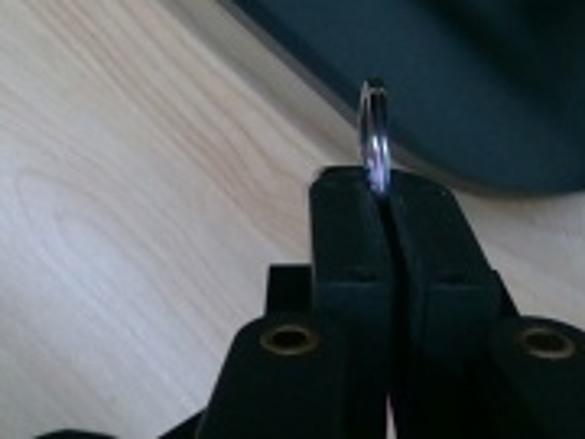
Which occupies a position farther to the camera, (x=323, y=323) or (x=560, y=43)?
(x=560, y=43)

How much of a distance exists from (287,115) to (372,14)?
45mm

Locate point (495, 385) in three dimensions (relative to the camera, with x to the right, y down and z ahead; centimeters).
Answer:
(2.0, 1.6, 6.9)

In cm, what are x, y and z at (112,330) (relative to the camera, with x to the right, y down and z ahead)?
(-6.1, 3.8, 24.3)

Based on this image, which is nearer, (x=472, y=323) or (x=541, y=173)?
(x=472, y=323)

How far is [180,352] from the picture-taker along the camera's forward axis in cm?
24.1

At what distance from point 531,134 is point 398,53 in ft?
0.172

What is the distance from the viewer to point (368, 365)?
0.080 m

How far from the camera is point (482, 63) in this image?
0.770 ft

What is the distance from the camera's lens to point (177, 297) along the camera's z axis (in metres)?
0.242

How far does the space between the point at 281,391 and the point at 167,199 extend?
0.184 metres

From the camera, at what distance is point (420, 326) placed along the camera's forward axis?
7.8 cm

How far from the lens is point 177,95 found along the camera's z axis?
0.807 ft

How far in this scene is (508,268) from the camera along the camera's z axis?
23.1 cm

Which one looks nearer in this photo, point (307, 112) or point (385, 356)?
point (385, 356)

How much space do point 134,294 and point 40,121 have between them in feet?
0.228

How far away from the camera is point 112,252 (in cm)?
24.5

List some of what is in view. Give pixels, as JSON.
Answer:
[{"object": "thin metal key ring", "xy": [372, 131]}]
